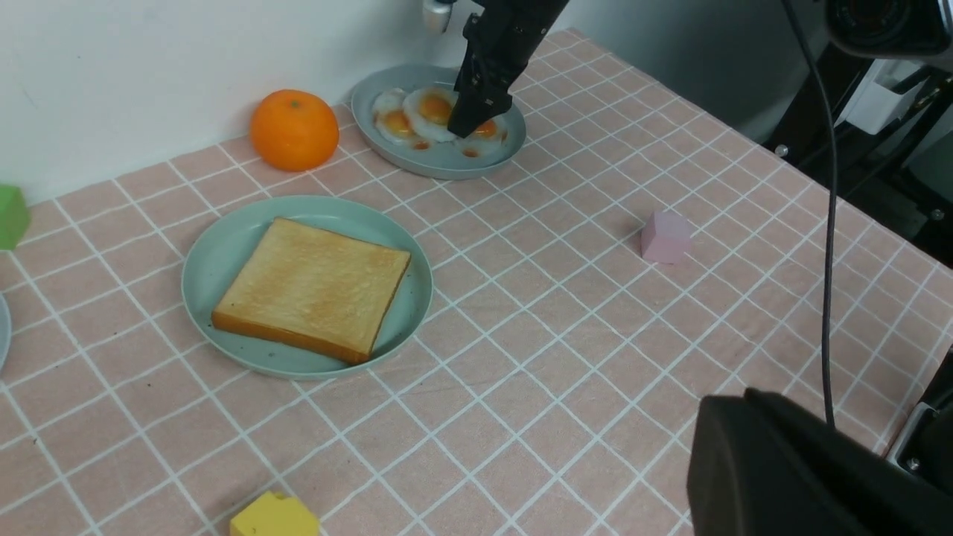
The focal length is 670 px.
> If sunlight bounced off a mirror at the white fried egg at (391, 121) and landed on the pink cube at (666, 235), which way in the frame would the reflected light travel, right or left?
Right.
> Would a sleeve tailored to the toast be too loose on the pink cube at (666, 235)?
Yes.
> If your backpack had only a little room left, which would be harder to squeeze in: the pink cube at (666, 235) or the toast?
The toast.
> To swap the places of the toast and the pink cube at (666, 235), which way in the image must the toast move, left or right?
Right.
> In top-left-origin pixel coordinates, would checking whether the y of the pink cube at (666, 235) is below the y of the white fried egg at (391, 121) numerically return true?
No.
